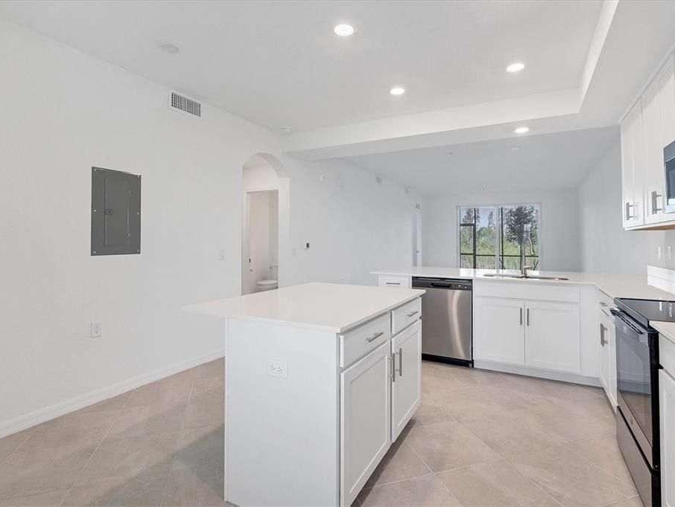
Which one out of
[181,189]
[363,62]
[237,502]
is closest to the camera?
[237,502]

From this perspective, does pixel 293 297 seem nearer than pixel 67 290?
Yes

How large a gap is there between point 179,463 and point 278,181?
3.79m

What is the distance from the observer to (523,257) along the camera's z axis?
11.5 feet

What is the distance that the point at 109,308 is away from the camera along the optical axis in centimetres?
304

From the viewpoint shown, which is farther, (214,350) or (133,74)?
(214,350)

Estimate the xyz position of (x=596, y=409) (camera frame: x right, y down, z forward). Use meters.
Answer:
(1.90, 1.14, 2.62)

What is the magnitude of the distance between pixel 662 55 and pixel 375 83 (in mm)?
2019

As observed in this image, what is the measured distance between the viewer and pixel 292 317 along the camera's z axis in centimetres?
160

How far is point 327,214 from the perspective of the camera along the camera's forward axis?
225 inches

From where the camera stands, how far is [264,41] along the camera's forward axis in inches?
104

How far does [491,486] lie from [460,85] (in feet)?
10.1

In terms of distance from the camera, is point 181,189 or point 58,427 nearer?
point 58,427

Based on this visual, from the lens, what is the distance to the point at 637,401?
1.68 m

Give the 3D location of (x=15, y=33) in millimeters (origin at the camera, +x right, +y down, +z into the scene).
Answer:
(-2120, -1446, 2500)

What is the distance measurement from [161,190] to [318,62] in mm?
1811

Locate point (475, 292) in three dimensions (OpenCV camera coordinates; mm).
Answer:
(1316, 371, 3436)

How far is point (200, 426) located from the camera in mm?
2484

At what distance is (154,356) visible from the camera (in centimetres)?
337

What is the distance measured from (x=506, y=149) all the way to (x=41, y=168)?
521 centimetres

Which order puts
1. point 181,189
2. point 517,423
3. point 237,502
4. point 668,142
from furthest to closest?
point 181,189
point 517,423
point 668,142
point 237,502

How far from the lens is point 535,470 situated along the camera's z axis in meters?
1.93

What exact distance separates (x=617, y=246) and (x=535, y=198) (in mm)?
4899
